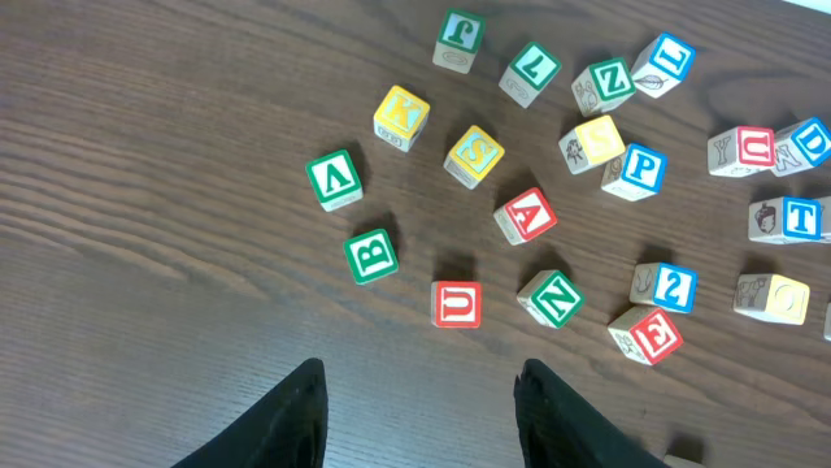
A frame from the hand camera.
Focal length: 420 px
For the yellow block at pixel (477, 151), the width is 3cm.
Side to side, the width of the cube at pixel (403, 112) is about 3cm.
